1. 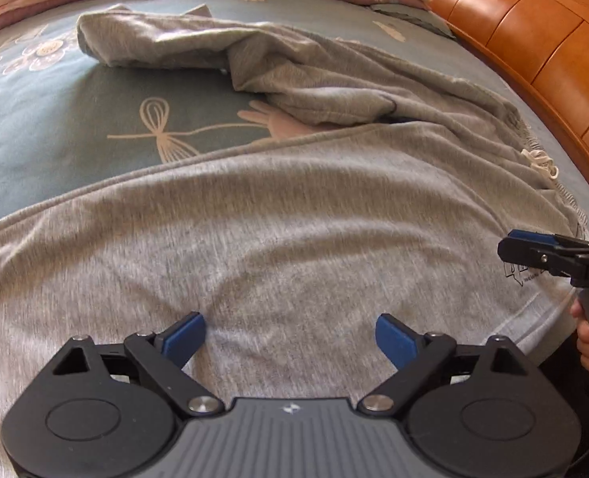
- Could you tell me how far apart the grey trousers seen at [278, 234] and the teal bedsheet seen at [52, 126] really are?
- 9.6 inches.
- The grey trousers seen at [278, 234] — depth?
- 7.5 inches.
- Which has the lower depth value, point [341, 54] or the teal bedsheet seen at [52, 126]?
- The teal bedsheet seen at [52, 126].
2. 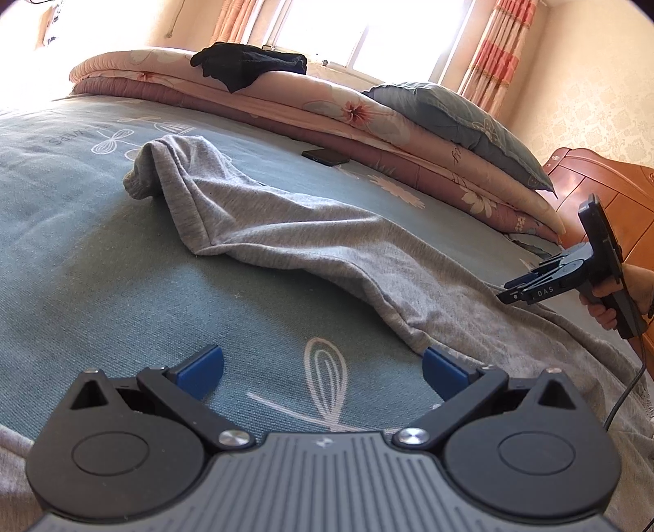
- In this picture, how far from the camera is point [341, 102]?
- 29.7 inches.
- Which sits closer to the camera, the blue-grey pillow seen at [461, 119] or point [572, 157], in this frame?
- The blue-grey pillow seen at [461, 119].
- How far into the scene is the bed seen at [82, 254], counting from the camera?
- 6.5 inches.
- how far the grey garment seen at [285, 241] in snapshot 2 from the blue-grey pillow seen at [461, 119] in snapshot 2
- 30.6 inches.
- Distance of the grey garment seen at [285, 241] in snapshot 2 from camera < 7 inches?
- No.
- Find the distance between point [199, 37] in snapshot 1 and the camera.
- 8.5 inches.
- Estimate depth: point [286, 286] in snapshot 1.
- 6.9 inches.
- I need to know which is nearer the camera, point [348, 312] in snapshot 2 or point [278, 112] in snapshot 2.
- Point [348, 312] in snapshot 2.
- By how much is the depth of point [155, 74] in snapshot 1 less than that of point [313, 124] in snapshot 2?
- 20.5 inches.
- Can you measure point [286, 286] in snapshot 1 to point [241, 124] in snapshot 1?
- 6.1 inches.
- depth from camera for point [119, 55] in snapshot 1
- 8.2 inches.
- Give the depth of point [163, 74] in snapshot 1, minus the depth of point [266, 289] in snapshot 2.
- 2.1 inches.
